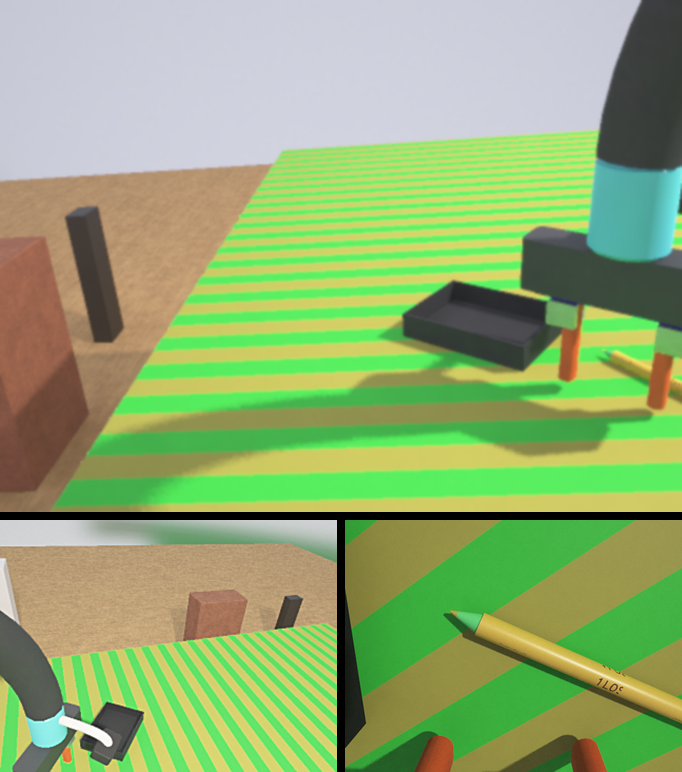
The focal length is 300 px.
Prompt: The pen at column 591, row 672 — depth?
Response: It's 128 millimeters away.

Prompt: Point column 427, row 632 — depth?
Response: It's 136 millimeters away.

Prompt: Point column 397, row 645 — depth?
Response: It's 139 millimeters away.

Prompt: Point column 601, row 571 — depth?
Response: It's 123 millimeters away.

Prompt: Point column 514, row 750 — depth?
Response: It's 157 millimeters away.

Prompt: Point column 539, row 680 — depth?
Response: It's 142 millimeters away.

